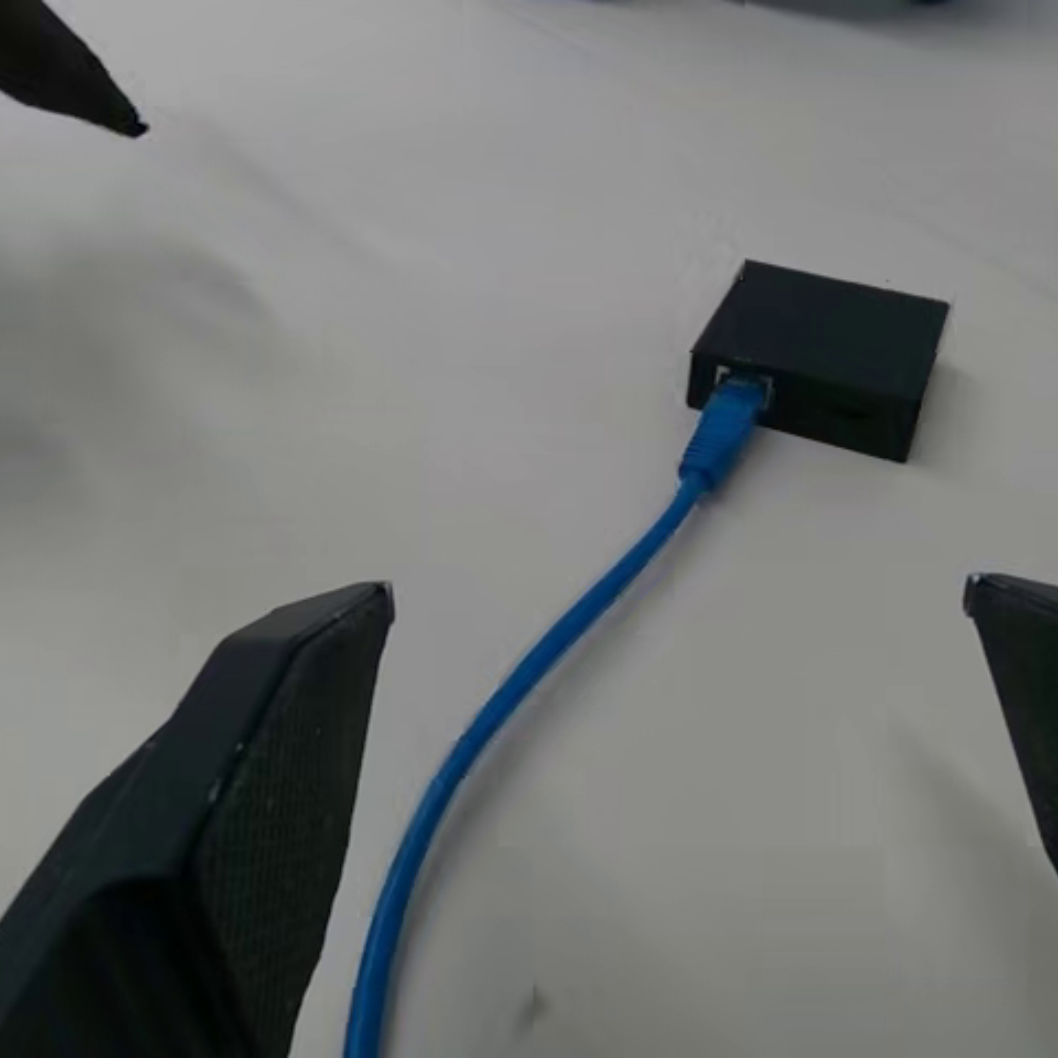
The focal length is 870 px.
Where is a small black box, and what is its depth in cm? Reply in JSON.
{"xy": [840, 351], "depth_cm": 21.2}
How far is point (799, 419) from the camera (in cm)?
21.3
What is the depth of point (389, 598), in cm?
10.0
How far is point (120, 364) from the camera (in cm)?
23.4
